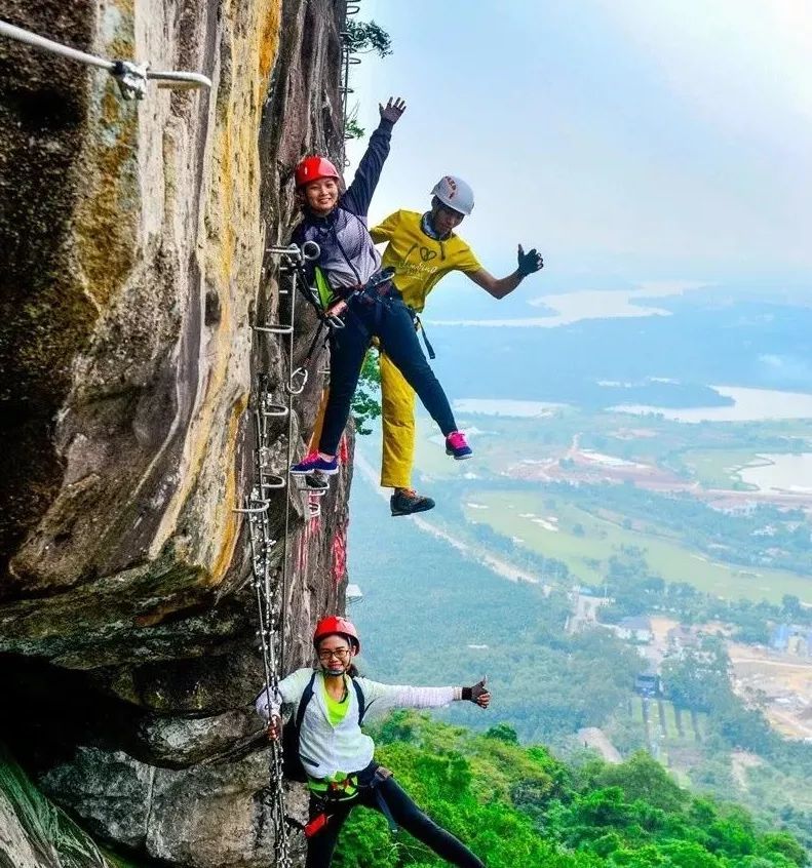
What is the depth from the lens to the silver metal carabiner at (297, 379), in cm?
652.7
